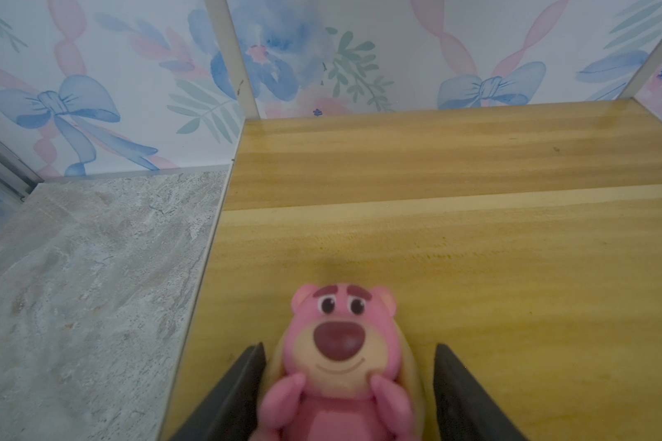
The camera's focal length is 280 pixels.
The remaining forward travel before the fingers are even with the blue bow seen at [462, 91] is 13.5 in.
Relative to the jaws, the side-to-side position of the blue bow seen at [462, 91] is 6.3 in right.
Distance from the fingertips to the pink bear toy seen at [335, 397]: 0.9 in.
